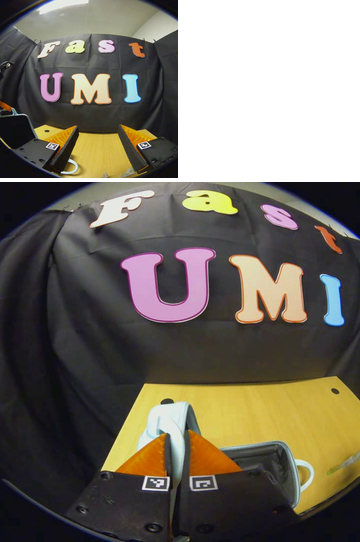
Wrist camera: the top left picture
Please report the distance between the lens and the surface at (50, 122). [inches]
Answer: around 27.4 in
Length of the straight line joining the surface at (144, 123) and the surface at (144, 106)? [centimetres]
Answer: around 23.9 cm
